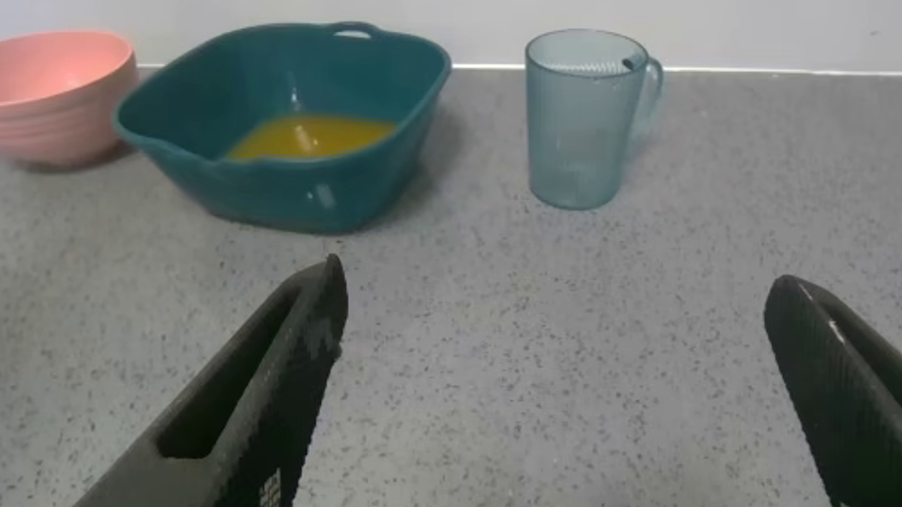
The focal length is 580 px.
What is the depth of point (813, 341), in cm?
10.4
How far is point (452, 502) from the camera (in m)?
0.280
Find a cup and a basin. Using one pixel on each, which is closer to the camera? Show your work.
Cup: at (586, 118), depth ≈ 38.8 cm
Basin: at (190, 129), depth ≈ 45.2 cm
Depths: 38.8 < 45.2
Closer to the camera: cup
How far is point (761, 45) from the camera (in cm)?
62.3
